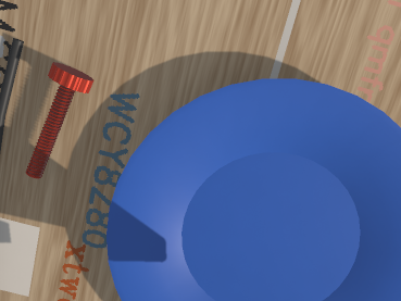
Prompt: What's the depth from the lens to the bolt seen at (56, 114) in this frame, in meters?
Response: 0.203 m.

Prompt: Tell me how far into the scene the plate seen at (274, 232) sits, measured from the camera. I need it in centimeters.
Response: 21.7 cm.

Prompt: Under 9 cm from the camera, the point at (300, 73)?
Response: No.

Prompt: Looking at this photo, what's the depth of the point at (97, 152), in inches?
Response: 8.6 in.

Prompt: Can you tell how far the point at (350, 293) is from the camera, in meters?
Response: 0.219 m.

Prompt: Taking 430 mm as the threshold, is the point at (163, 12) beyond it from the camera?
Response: No.

